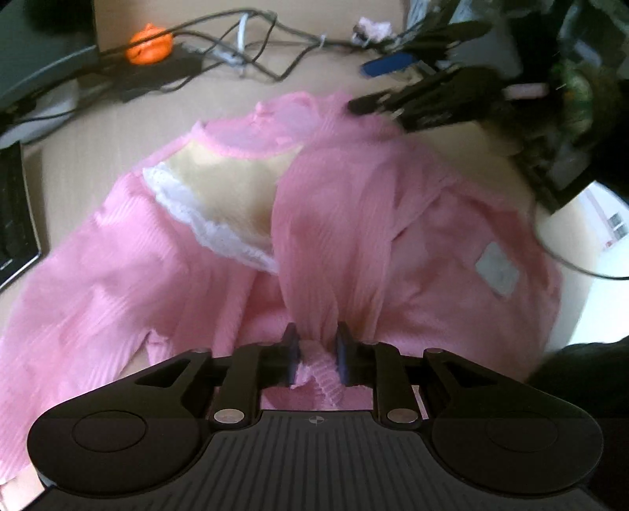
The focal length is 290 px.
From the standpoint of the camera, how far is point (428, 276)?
0.220 m

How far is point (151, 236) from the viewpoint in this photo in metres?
0.177

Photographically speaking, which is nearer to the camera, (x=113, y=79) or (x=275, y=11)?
(x=113, y=79)

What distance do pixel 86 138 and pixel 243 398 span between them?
1.013ft

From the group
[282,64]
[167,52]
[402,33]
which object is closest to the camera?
[167,52]

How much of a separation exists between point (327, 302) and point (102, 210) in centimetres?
18.4

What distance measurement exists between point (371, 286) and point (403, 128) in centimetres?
11.7

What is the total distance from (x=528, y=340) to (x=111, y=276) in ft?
1.179

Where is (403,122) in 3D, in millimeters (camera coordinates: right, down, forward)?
(63, -99, 190)

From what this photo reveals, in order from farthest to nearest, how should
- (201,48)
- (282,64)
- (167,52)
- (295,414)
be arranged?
(282,64), (201,48), (167,52), (295,414)

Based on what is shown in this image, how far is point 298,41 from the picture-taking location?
0.350m

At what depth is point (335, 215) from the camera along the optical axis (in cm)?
18.1

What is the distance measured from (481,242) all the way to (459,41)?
0.190 meters

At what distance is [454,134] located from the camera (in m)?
0.364

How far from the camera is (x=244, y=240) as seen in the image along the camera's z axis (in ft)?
0.627

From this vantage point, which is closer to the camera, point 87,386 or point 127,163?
point 87,386

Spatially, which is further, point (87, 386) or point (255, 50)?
point (255, 50)

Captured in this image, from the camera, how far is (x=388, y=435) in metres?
0.053

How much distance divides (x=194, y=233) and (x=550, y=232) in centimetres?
44.4

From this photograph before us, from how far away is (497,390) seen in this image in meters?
0.062

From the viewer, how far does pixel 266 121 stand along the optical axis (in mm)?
267

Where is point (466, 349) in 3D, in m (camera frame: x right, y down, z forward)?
(0.117, 0.070, 0.201)

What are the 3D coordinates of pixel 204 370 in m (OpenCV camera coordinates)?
(-0.034, 0.033, 0.080)
